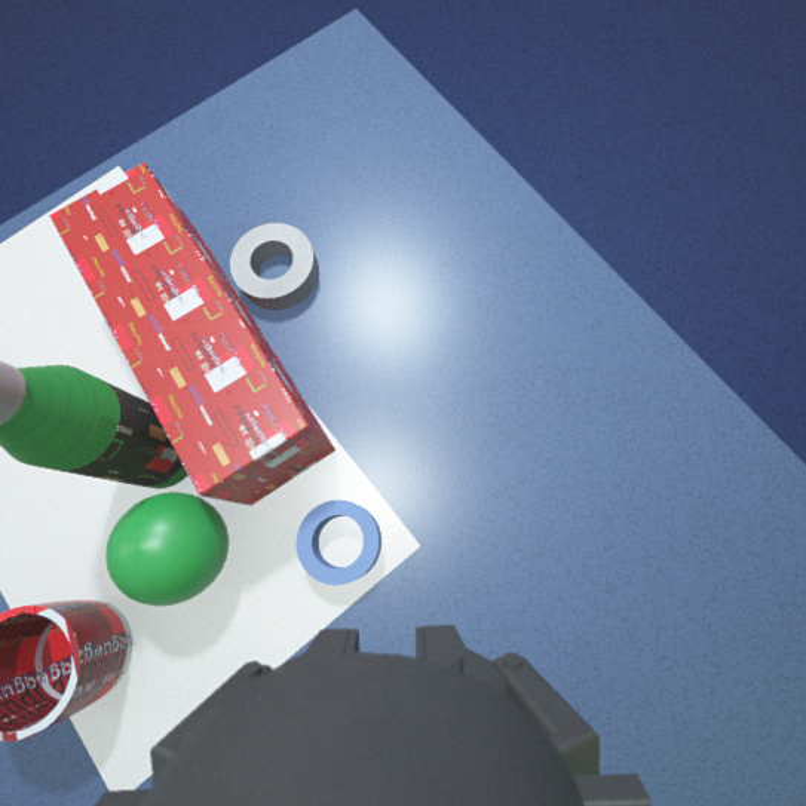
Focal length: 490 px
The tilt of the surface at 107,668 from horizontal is 87°.
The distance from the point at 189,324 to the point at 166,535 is 11.8 centimeters.
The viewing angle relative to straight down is 16°.
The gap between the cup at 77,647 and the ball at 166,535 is 2.5 centimeters.
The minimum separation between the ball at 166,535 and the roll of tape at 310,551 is 4.0 centimeters.
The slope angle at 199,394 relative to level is 0°.
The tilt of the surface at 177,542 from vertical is 55°.
